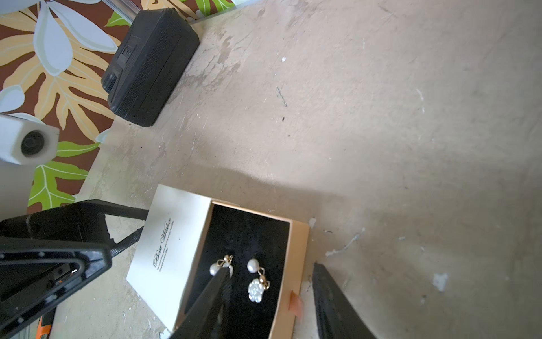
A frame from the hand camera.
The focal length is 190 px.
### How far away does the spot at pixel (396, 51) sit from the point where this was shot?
about 14 centimetres

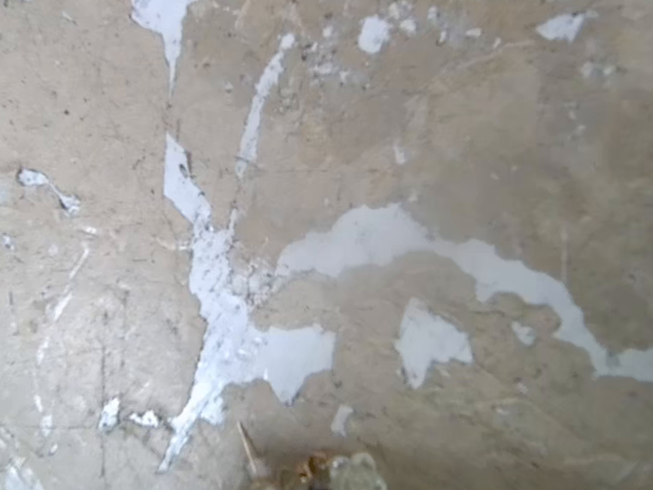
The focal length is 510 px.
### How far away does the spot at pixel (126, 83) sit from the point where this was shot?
about 12 centimetres

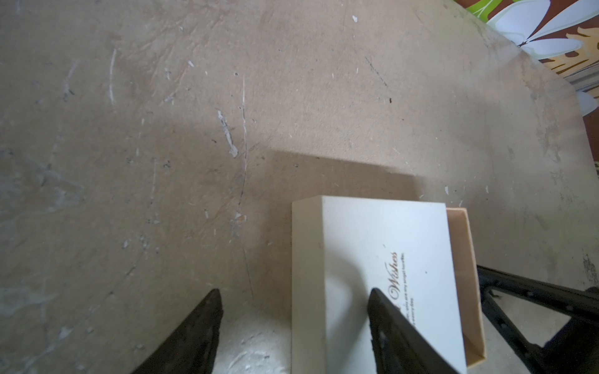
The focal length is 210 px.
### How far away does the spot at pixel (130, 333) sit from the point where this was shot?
about 9 centimetres

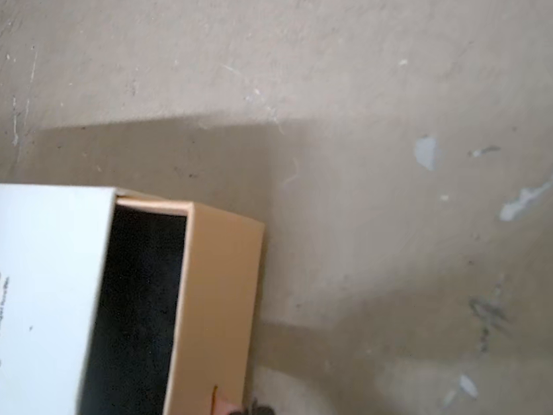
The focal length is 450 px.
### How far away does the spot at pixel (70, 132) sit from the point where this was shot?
about 18 centimetres

